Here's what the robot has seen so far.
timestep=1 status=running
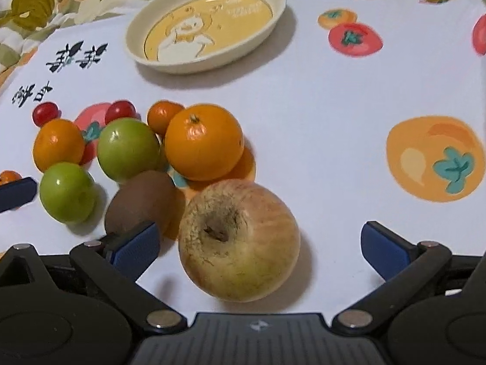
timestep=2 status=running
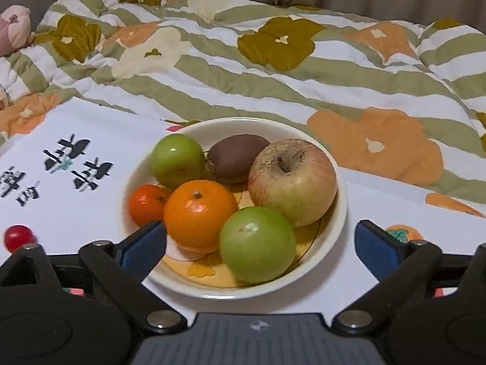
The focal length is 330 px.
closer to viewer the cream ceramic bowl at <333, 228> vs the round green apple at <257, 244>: the round green apple
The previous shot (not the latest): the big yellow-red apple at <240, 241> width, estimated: 71 millimeters
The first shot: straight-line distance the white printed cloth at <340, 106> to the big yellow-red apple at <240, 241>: 165 millimeters
